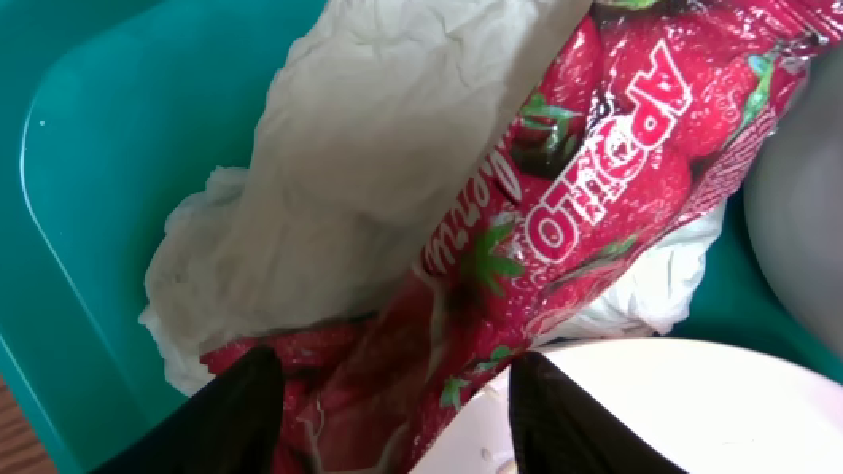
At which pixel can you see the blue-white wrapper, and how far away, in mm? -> can't see any blue-white wrapper
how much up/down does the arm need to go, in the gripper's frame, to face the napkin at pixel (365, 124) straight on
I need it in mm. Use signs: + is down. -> -40
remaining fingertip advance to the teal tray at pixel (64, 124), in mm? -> 53
